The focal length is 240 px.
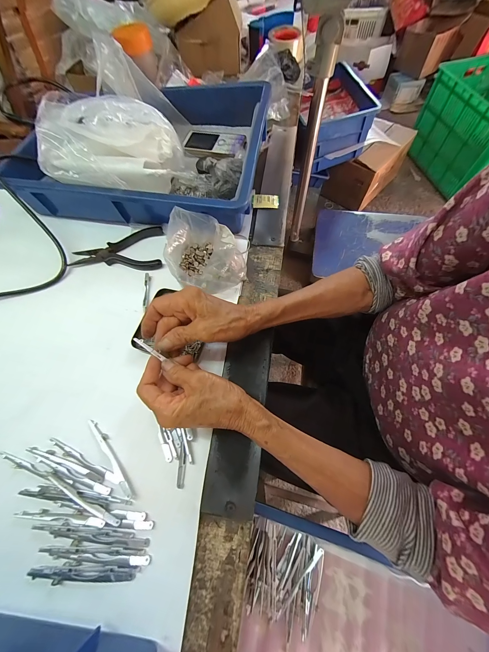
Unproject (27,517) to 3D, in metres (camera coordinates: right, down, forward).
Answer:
(-0.225, 0.200, 0.251)

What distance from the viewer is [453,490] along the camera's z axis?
20.4 centimetres

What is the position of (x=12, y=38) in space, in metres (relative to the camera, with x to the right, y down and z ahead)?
(-0.799, -0.991, 0.830)

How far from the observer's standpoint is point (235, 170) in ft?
1.267

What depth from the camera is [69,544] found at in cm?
23.9

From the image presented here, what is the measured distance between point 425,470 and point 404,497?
5.7 cm

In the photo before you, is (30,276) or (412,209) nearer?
(30,276)

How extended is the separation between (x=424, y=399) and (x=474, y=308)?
9.9cm

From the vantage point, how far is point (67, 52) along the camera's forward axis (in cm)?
65.7

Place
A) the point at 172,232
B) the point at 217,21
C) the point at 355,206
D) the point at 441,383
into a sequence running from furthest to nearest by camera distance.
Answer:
1. the point at 355,206
2. the point at 217,21
3. the point at 172,232
4. the point at 441,383

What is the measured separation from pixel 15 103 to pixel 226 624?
1.691 metres

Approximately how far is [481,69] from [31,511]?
2.395 m

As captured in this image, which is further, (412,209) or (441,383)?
(412,209)

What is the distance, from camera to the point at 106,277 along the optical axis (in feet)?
1.287

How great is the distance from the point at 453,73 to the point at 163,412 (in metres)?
2.054

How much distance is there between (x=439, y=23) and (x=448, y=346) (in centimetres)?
260.3

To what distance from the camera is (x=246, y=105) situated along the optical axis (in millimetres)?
469

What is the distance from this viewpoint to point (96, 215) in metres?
0.440

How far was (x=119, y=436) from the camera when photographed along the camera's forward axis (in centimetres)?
28.3

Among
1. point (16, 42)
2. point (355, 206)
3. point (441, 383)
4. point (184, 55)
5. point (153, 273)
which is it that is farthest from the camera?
point (355, 206)

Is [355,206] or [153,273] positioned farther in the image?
[355,206]

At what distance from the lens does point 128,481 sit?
0.854 feet

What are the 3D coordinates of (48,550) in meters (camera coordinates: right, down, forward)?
(-0.193, 0.221, 0.238)
